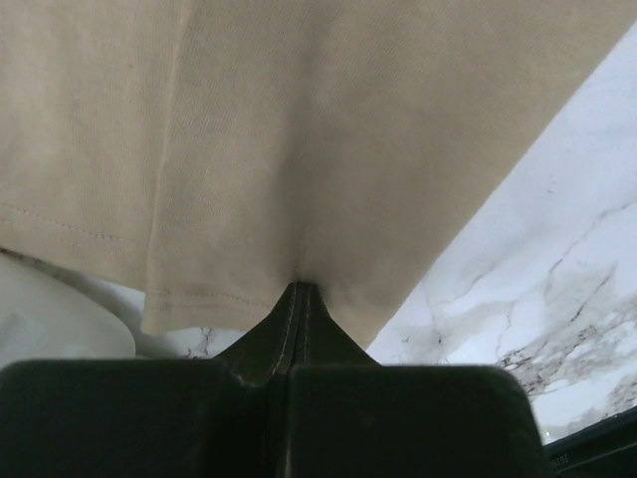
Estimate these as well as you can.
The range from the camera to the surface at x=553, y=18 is 8.4 cm.
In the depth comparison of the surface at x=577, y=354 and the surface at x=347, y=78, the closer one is the surface at x=347, y=78.
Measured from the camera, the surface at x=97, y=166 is 12.3 cm away.
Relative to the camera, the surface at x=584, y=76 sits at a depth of 9.1 cm.
